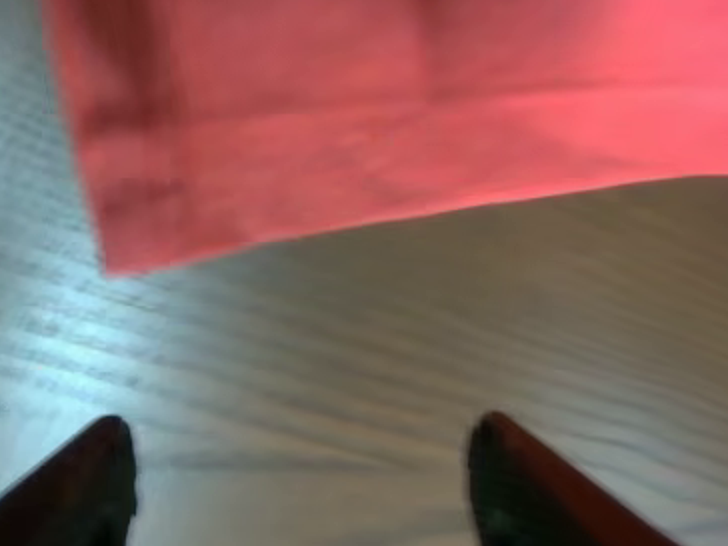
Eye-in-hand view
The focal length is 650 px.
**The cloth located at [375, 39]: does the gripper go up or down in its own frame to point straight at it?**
up

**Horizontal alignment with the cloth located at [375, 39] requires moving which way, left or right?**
right

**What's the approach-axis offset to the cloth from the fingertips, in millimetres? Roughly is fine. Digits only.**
70

